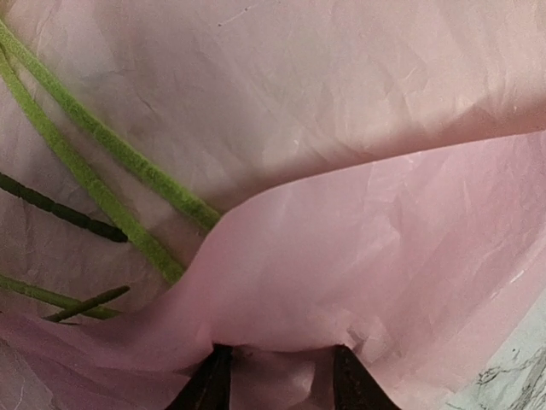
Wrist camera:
From the viewpoint of this photo, the spot at (64, 322) is 9 centimetres away.
The camera sees the spot at (307, 171) at a depth of 10 centimetres.
From the spot at (64, 322) to the spot at (492, 391) it is 20 centimetres.
The camera is separated from the spot at (446, 305) by 9 centimetres.
The spot at (520, 235) is at a depth of 9 centimetres.
Between the spot at (307, 171) and the spot at (446, 305), the distance is 7 centimetres.
The estimated distance from the spot at (520, 235) to the spot at (403, 66) is 9 centimetres.
The spot at (403, 66) has a depth from the camera of 10 centimetres.
